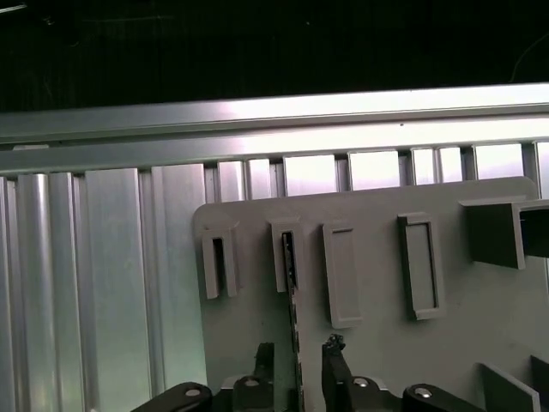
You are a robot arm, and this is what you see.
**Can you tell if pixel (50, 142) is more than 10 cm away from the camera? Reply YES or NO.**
YES.

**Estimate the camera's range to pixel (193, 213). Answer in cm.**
20.2 cm.

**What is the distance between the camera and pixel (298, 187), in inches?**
8.1 in.

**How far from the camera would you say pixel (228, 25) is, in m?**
1.000 m.

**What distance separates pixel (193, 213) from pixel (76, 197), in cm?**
7.1 cm.

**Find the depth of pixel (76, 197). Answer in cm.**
20.2 cm.

